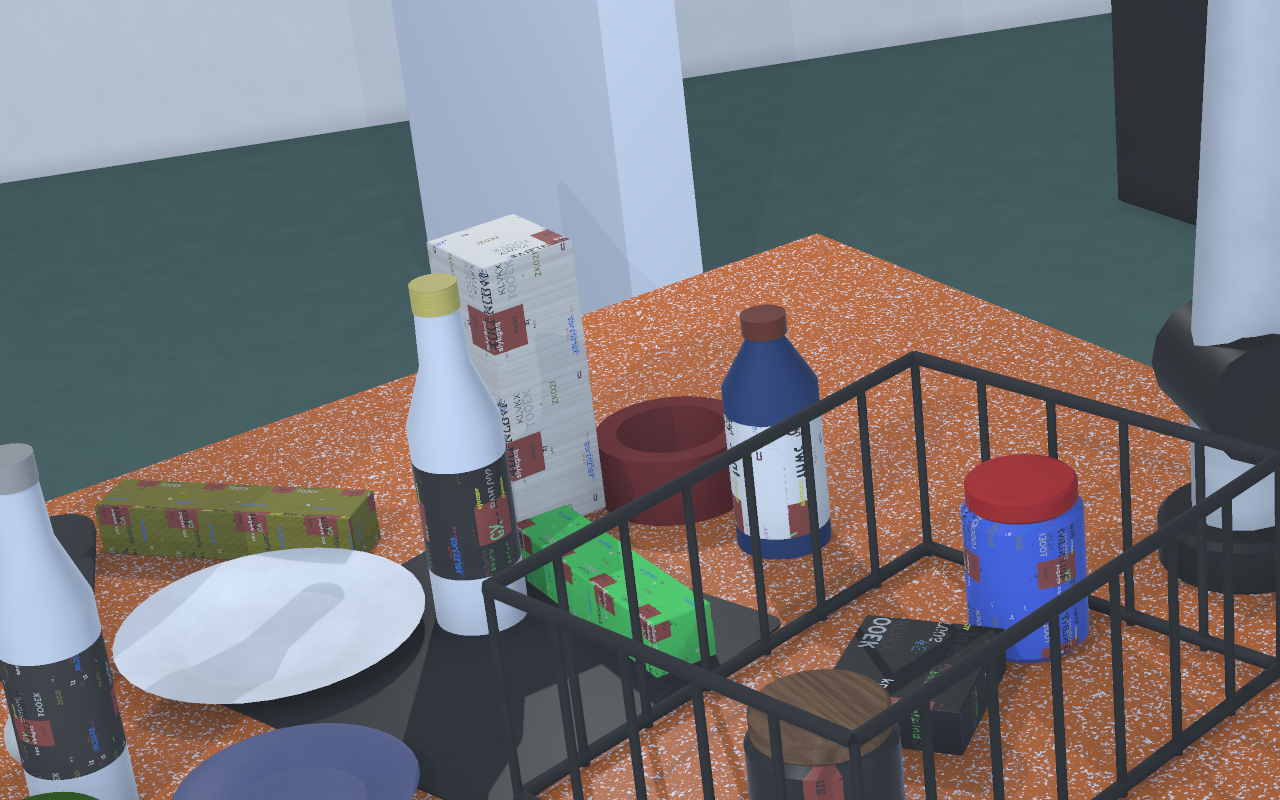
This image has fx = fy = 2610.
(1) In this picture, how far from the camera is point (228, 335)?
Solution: 3.97 m
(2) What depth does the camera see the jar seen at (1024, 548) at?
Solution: 1.52 m
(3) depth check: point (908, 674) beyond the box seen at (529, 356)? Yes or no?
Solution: no
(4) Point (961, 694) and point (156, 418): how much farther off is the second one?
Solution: 2.23 m
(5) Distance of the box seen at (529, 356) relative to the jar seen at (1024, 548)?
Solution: 0.39 m
